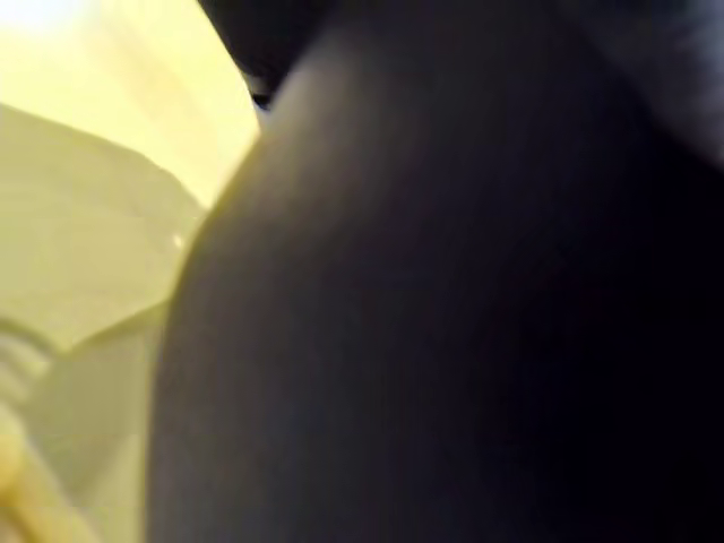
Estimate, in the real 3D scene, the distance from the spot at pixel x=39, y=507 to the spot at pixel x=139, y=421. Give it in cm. About 2.6 centimetres.
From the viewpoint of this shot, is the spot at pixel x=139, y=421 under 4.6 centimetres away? no
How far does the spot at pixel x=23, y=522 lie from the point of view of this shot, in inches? Depth: 2.9 inches.
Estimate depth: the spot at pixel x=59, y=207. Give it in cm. I'd say 10.0 centimetres.
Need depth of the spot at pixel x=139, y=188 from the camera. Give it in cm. Around 11.1 centimetres.
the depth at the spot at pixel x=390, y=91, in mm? It's 68 millimetres away.
